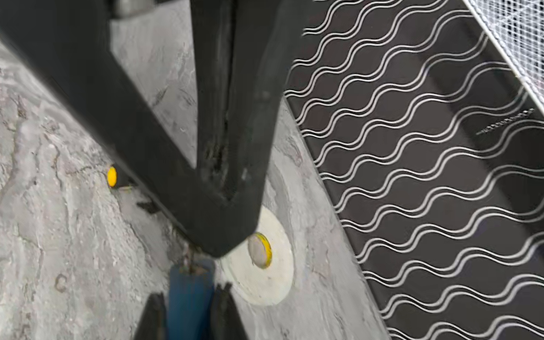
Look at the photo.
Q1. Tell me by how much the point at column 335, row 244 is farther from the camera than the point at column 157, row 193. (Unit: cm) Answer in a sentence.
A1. The gap is 55.4 centimeters.

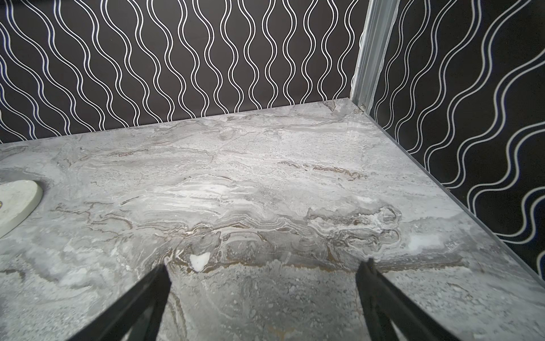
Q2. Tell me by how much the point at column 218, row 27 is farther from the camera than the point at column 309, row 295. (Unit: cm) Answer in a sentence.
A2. The gap is 20.2 centimeters.

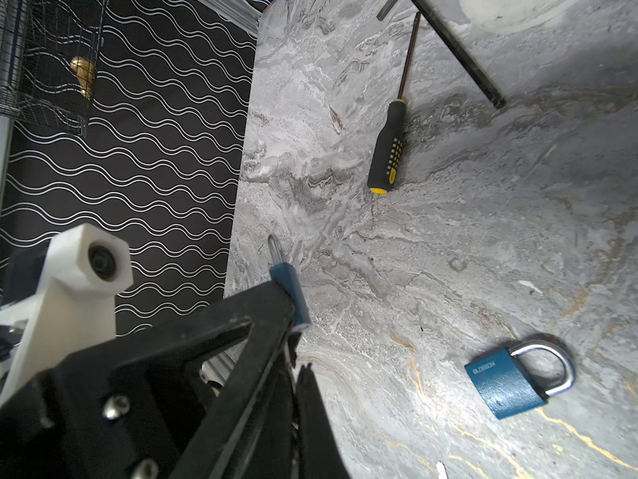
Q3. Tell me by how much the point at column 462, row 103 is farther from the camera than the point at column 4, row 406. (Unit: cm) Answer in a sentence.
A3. The gap is 18.5 centimeters.

